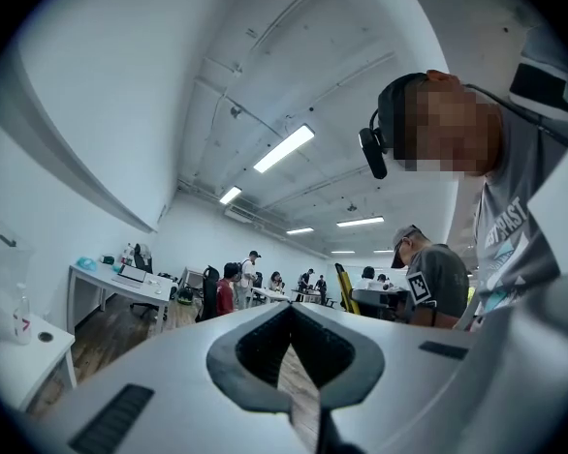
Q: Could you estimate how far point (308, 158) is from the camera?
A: The estimated depth of point (308, 158) from the camera is 2655 mm.
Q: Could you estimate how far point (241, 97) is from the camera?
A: The estimated depth of point (241, 97) from the camera is 1550 mm.
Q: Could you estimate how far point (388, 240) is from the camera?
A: The estimated depth of point (388, 240) from the camera is 5498 mm.
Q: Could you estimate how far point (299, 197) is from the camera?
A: The estimated depth of point (299, 197) from the camera is 4159 mm.
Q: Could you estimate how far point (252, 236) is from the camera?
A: The estimated depth of point (252, 236) from the camera is 5518 mm.
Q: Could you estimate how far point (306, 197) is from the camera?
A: The estimated depth of point (306, 197) from the camera is 4096 mm.
